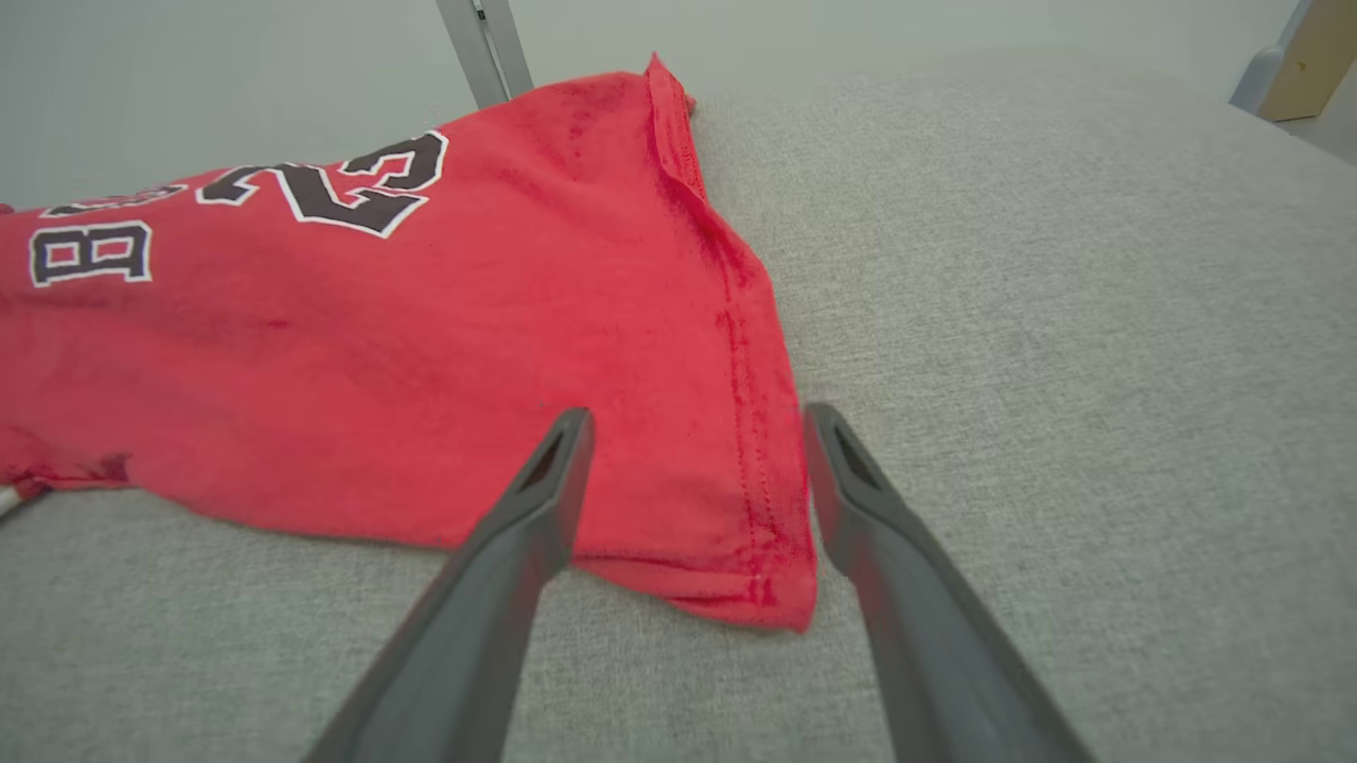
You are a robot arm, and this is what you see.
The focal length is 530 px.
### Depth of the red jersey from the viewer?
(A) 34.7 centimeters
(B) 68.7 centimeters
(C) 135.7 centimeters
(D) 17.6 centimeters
D

